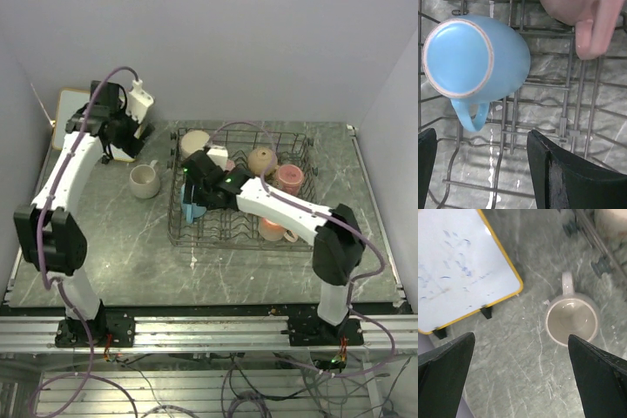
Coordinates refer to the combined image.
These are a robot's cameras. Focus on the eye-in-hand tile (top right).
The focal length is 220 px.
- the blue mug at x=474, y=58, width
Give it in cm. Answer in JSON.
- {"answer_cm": 8.1}
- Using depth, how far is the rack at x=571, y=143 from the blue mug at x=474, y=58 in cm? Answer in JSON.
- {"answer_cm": 17.1}
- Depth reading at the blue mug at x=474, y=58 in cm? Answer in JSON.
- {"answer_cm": 15.7}
